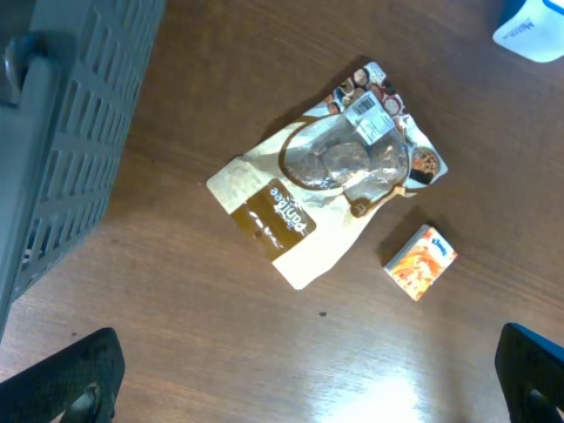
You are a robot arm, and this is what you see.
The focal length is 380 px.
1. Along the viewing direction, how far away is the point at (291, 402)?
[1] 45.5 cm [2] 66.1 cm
[1] 45.5 cm
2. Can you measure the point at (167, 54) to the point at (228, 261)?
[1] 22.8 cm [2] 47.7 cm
[1] 22.8 cm
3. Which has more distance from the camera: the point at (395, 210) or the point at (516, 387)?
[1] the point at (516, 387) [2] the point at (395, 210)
[2] the point at (395, 210)
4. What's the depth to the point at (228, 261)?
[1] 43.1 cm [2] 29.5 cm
[1] 43.1 cm
